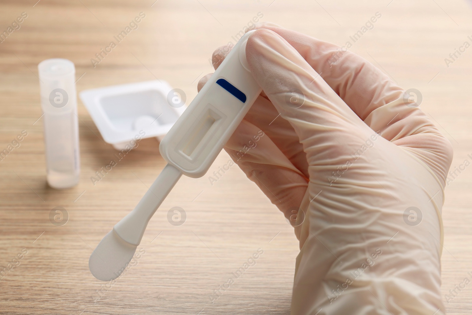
The width across the white plastic test cassette at (185, 153) works out to 0.9 inches.
A string stretched from the clear plastic tube at (60, 122) to the white plastic tray at (131, 110) would measure 2.7 inches.
In real life, the white plastic test cassette at (185, 153) is about 4.7 inches long.
Between the clear plastic tube at (60, 122) and the blue strip on test at (232, 89), the bigger item is the clear plastic tube.
Between the white plastic tray at (131, 110) and the blue strip on test at (232, 89), the one that lies farther from the camera is the white plastic tray.
The real-world width of the clear plastic tube at (60, 122) is close to 0.6 inches.
